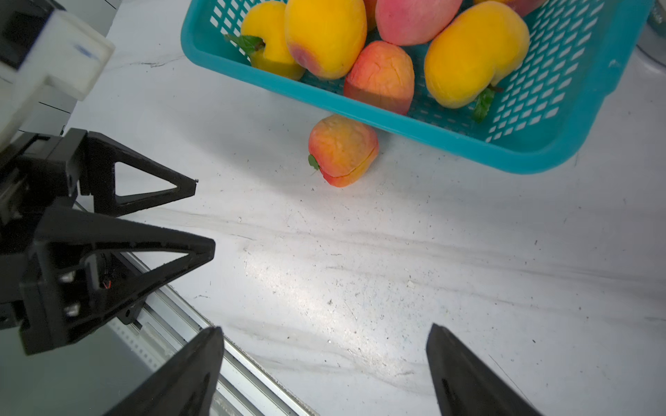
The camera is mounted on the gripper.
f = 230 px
| the basket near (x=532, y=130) distance (gripper tips) | 209 millimeters. |
| the pink peach near (x=380, y=77) distance from fingertips | 215 millimeters. |
